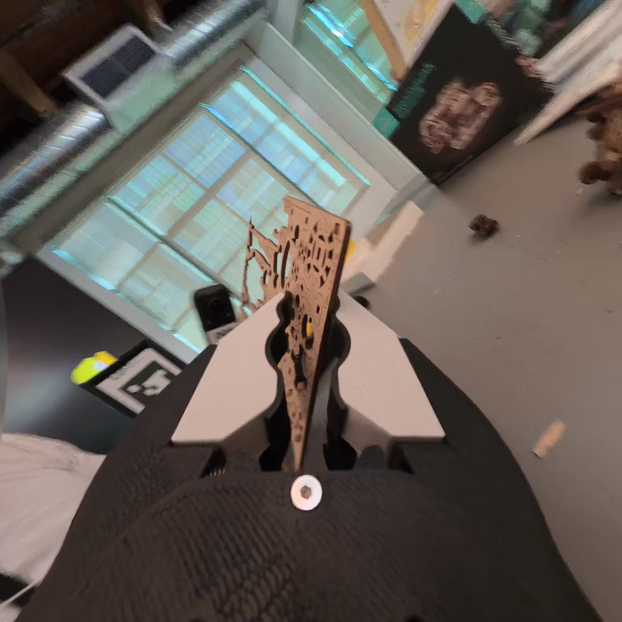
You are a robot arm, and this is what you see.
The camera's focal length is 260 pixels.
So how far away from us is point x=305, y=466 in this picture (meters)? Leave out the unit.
0.24
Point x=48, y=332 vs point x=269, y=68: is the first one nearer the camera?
yep
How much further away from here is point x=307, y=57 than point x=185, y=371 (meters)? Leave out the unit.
3.11
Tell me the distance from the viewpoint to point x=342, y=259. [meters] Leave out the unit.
0.10
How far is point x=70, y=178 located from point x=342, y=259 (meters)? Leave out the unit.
3.05
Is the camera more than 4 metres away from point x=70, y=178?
nope
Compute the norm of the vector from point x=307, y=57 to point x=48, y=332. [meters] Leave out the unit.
3.94
